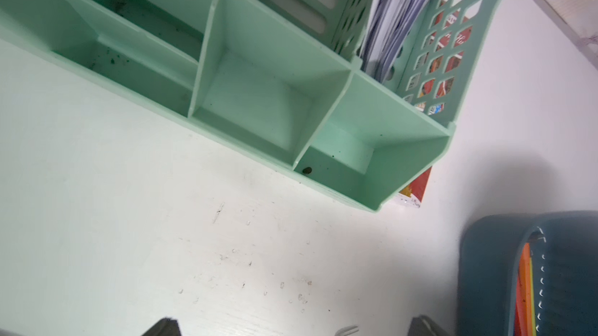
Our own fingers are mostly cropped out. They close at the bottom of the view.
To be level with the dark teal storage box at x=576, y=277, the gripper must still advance 15.2 centimetres.
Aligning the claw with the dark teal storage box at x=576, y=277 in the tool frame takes 33.6 centimetres right and 12.9 centimetres down.
